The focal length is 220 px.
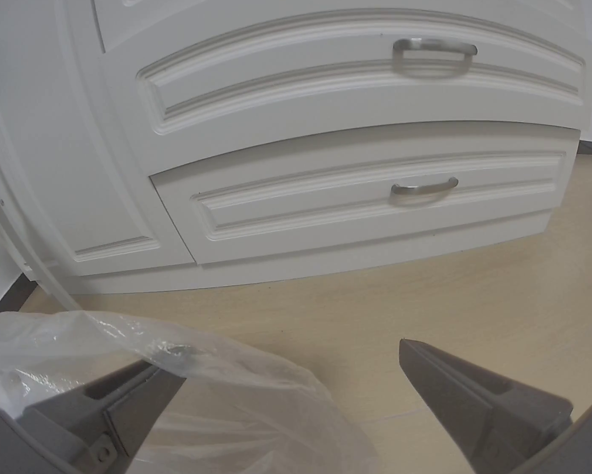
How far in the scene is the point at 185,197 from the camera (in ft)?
1.008

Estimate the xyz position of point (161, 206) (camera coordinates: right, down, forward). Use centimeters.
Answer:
(-21.5, -4.9, 31.5)

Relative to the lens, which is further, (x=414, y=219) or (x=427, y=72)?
(x=414, y=219)

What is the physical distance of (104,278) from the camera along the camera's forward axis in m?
0.440

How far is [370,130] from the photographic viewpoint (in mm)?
248

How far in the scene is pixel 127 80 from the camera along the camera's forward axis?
19.3 cm

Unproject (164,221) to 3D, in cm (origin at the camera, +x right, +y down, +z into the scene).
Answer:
(-21.9, -2.5, 33.3)

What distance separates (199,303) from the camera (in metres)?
0.419

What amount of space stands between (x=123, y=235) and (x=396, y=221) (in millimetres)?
490

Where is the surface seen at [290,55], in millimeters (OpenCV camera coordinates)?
(-6, -191, 192)

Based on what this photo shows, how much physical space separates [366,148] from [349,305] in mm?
247

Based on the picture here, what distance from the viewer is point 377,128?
24.5cm

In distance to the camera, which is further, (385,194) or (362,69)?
(385,194)

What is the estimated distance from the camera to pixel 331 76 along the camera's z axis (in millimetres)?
206

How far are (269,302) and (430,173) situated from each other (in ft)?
1.121

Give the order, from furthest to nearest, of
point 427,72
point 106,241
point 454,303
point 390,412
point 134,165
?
point 106,241, point 454,303, point 134,165, point 390,412, point 427,72

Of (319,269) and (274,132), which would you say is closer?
(274,132)

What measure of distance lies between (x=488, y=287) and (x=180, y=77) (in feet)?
1.837

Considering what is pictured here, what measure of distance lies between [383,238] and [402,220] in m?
0.046

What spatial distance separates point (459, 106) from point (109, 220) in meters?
0.579

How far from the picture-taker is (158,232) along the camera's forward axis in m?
0.346

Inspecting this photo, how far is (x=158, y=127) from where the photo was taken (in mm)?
234

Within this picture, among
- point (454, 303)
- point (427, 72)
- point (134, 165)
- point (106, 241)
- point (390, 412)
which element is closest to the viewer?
point (427, 72)
